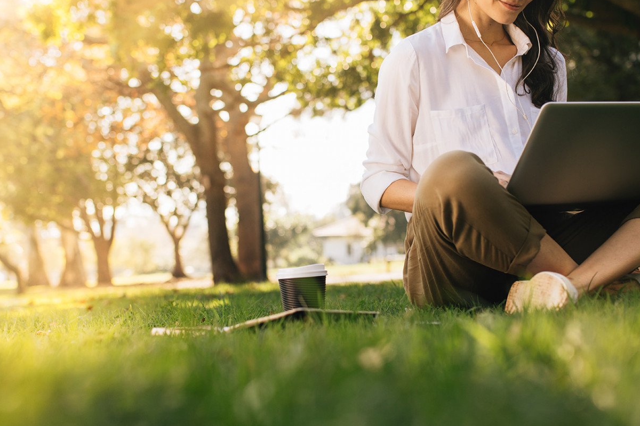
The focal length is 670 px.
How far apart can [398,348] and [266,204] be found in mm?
41765

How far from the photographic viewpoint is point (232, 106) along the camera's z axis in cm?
1497

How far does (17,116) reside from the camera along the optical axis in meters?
19.5

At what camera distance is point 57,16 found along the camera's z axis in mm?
9772

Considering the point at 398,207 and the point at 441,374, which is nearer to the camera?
the point at 441,374

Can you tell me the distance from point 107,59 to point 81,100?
12.2 ft

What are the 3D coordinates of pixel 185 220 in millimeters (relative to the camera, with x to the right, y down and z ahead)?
(-7464, 406, 37651)

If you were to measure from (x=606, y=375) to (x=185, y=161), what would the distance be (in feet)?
112

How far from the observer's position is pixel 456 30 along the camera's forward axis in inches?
142

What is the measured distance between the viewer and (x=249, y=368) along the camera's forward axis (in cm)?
155

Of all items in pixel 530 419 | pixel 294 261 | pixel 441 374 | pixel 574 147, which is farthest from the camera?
pixel 294 261

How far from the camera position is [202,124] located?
14.7m

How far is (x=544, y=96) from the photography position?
12.1 feet

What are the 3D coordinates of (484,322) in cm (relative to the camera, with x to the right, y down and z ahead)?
(52, 35, 212)

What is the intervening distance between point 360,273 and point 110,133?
12.5m

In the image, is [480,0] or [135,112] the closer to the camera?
[480,0]

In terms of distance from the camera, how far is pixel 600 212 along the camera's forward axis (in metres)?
3.35

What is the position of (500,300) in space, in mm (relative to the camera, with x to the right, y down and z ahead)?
(921, 449, 3409)

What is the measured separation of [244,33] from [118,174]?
18164 mm

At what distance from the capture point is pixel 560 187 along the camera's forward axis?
2.94 meters

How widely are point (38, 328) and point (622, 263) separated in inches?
109

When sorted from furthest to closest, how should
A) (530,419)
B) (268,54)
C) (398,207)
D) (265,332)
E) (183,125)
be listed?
(183,125) > (268,54) > (398,207) > (265,332) > (530,419)

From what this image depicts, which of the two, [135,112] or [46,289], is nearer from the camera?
[135,112]
